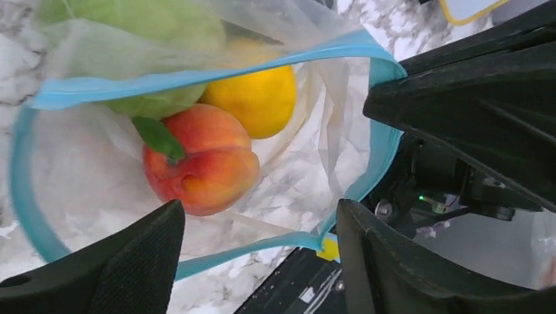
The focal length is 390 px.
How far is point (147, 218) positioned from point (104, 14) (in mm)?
124

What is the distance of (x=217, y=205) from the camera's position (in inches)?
9.58

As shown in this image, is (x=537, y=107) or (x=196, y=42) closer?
(x=537, y=107)

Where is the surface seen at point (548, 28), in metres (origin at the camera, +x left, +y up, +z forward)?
(-0.079, 0.037, 0.113)

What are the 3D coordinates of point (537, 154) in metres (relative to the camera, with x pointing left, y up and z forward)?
(-0.088, 0.001, 0.131)

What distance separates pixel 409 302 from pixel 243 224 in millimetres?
276

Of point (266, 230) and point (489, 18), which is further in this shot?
point (489, 18)

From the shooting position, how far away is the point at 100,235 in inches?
10.67

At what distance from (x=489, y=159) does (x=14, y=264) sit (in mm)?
268

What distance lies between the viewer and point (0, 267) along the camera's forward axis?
0.24m

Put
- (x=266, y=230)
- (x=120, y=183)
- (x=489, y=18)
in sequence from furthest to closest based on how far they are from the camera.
(x=489, y=18) → (x=266, y=230) → (x=120, y=183)

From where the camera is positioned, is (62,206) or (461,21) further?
(461,21)

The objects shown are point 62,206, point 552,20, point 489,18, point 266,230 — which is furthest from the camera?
point 489,18

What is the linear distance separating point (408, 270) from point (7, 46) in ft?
0.82

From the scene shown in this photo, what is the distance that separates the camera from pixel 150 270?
11.0 cm

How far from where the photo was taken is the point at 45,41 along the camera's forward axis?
0.24 metres

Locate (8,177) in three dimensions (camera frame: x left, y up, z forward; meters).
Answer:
(0.162, -0.013, 0.233)

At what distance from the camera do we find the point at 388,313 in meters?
0.09

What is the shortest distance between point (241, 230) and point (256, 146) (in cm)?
7.4

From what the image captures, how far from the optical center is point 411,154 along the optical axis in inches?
18.22

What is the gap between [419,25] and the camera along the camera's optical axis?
468mm

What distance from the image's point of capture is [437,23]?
0.49m

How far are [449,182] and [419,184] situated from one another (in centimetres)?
4.3
